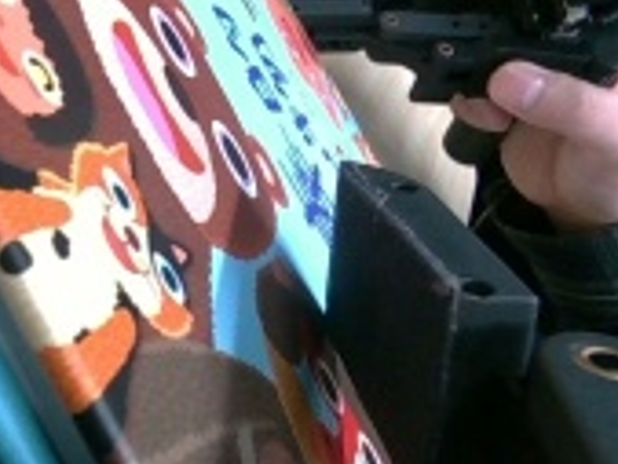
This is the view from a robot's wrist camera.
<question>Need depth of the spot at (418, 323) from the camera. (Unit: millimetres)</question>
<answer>88 millimetres.</answer>
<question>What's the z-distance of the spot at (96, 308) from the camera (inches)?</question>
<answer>2.5 inches.</answer>
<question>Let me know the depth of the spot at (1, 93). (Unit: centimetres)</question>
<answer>6.2 centimetres.</answer>
